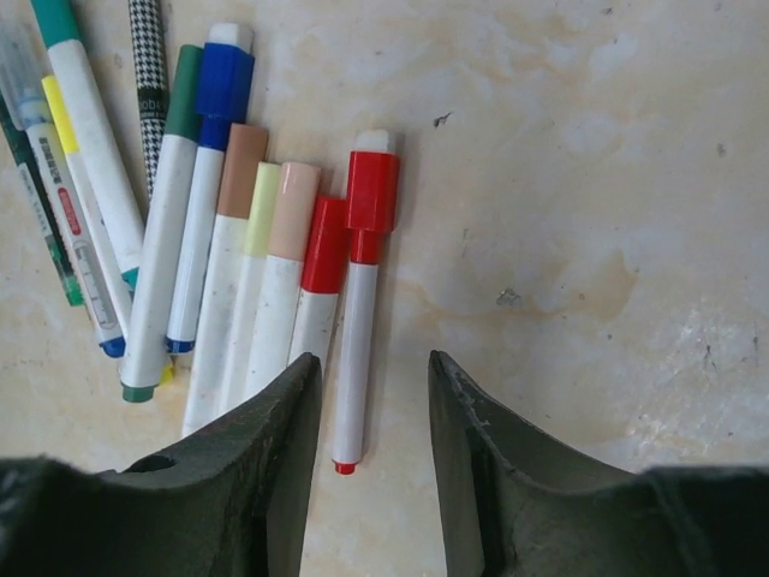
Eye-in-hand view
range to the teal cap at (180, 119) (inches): 6.8
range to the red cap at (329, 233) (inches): 6.6
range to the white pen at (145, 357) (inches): 7.1
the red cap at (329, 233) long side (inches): 1.2
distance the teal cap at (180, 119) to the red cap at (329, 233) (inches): 2.5
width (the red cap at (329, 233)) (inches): 0.5
